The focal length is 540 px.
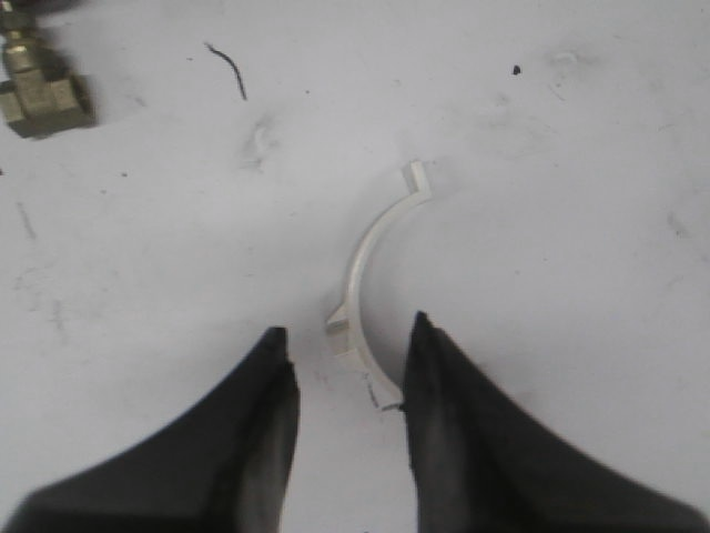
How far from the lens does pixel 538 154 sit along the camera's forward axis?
0.940 ft

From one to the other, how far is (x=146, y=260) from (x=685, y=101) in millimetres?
293

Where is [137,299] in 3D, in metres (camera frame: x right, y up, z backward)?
(-0.107, -0.028, -0.267)

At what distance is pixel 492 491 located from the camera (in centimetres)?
7.1

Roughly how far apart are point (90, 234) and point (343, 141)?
0.434 ft

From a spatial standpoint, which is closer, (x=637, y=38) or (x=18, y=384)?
(x=18, y=384)

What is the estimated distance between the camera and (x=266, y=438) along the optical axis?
0.09 metres

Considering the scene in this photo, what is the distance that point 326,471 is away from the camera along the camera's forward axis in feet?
0.88

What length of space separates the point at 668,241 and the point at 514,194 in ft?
0.28

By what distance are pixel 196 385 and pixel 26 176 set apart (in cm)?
13.1

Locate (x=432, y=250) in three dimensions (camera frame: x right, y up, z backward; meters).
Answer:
(0.039, -0.004, -0.279)

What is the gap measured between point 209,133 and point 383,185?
0.300 feet

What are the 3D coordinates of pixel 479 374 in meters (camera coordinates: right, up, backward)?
(0.022, -0.024, -0.099)

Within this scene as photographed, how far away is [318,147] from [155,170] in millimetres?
82

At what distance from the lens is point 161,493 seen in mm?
61

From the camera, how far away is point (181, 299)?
0.27 meters

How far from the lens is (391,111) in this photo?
0.924ft

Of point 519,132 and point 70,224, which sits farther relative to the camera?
point 519,132

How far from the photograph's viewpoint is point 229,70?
0.907 ft

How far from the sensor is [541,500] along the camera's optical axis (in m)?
0.06
